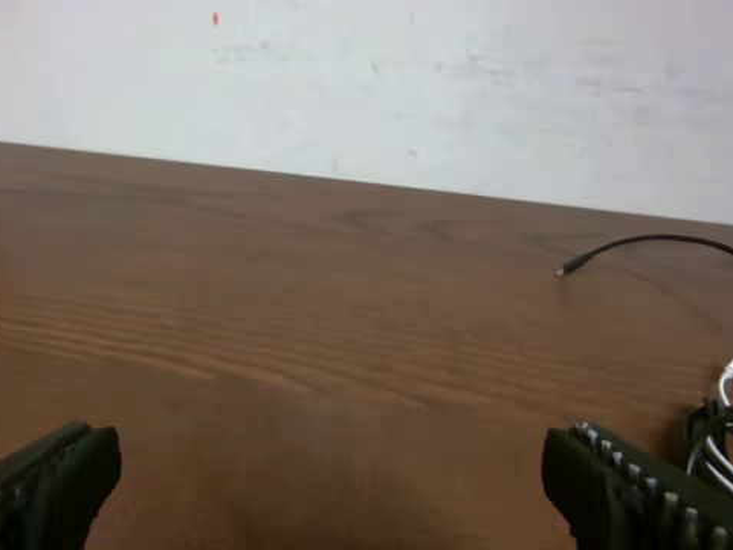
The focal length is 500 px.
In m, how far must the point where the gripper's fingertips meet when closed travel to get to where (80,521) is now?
0.045

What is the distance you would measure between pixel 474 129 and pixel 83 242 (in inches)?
16.83

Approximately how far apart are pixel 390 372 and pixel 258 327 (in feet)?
0.335

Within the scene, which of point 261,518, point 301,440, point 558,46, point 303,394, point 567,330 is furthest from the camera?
point 558,46

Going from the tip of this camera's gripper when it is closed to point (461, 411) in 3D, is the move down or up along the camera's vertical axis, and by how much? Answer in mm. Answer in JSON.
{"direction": "down", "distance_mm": 53}

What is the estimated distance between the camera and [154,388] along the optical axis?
0.998ft

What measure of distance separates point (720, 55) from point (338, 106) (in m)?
0.397

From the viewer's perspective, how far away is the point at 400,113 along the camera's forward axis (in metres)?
0.568

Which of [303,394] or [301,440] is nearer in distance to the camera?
[301,440]

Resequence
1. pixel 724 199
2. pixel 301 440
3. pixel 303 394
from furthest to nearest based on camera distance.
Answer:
pixel 724 199 → pixel 303 394 → pixel 301 440

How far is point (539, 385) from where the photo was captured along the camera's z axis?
349 millimetres

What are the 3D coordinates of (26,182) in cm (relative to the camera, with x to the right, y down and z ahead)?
(-37.3, -10.1, 51.7)

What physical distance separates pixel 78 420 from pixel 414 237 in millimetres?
337

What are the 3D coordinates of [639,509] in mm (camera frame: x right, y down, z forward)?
(38, 33, 71)

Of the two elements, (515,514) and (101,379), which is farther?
(101,379)

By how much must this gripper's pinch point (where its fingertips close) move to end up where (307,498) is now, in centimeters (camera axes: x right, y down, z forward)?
(-2.4, 8.3, 16.2)

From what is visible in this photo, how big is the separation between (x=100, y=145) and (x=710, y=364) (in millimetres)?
673

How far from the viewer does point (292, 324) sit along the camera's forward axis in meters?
0.373

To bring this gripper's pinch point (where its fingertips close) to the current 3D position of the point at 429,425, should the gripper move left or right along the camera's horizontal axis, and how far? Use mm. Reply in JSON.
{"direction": "right", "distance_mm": 46}

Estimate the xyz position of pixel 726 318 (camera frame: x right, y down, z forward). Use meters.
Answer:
(0.310, 0.038, 0.446)

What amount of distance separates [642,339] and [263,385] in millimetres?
300

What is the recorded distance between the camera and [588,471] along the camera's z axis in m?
0.083

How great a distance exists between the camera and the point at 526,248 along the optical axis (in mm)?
514

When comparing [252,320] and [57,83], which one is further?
[57,83]

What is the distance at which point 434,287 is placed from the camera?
0.434m

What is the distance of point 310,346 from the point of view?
0.355 metres

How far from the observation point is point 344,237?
0.492m
